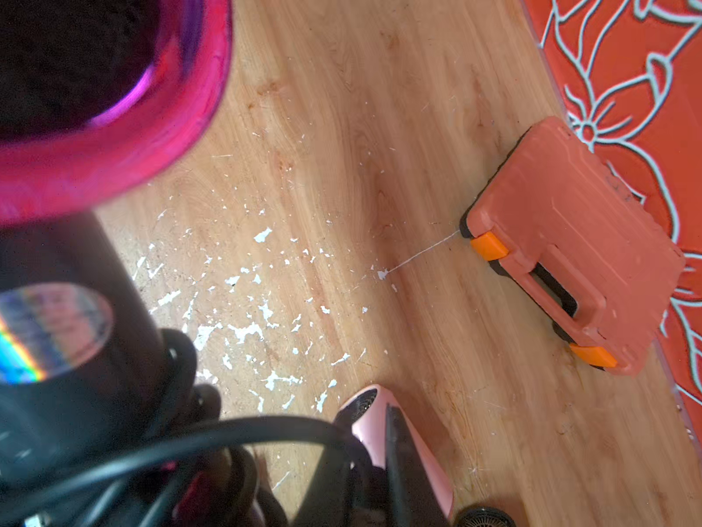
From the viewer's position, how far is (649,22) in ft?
1.108

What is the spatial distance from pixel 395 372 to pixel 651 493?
392mm

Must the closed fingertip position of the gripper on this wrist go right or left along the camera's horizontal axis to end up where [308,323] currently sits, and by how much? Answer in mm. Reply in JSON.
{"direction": "left", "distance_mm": 52}

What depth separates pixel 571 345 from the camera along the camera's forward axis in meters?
0.366

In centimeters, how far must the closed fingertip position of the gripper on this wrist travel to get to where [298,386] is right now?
23.7

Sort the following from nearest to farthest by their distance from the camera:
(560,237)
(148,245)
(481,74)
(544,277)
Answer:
(148,245)
(560,237)
(544,277)
(481,74)

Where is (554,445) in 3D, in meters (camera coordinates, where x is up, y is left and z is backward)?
(-0.212, -0.257, -0.357)

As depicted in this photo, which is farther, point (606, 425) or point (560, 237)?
point (606, 425)

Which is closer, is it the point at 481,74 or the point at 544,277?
the point at 544,277

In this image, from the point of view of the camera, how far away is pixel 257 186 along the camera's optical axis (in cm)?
33.4

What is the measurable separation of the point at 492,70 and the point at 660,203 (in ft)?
0.960

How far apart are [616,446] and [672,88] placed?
433 mm

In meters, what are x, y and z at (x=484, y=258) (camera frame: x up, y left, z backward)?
(0.007, -0.169, -0.360)

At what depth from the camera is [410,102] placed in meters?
0.386

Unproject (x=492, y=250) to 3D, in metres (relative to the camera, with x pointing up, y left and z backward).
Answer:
(0.015, -0.168, -0.336)

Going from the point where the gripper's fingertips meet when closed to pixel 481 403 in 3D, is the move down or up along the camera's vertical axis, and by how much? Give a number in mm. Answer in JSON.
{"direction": "down", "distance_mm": 107}

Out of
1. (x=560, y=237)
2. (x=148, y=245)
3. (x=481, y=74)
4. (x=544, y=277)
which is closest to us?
(x=148, y=245)

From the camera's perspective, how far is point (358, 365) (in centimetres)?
32.8

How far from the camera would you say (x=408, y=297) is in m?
0.349

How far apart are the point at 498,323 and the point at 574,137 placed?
24.2 centimetres

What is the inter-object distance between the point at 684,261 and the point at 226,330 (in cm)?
57.6

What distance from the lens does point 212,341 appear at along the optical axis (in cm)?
30.5

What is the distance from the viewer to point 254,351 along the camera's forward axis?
311 mm

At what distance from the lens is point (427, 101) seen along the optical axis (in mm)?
391

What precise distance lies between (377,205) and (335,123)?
0.356 feet

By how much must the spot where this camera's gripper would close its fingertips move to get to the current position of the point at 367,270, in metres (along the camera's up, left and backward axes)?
(0.041, -0.013, -0.248)

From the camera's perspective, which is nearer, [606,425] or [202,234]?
[202,234]
